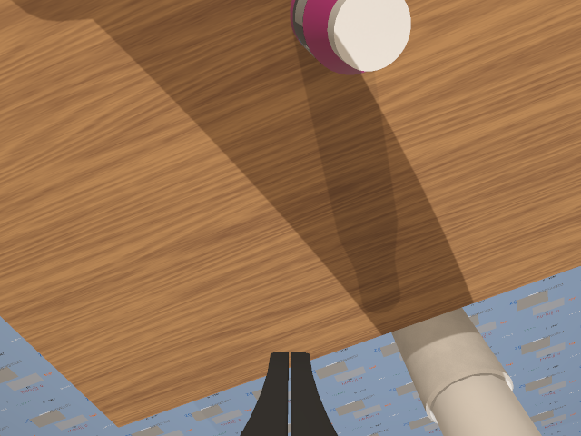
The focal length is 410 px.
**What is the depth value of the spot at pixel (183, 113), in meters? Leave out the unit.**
0.253

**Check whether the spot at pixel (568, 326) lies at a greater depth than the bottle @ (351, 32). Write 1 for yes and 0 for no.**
1

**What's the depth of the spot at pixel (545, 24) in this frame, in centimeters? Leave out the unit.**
25.1

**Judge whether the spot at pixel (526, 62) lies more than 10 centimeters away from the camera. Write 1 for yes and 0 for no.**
1

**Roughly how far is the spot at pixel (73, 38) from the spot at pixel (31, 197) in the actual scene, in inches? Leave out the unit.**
4.3

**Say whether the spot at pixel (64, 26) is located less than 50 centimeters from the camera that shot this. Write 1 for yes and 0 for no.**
1

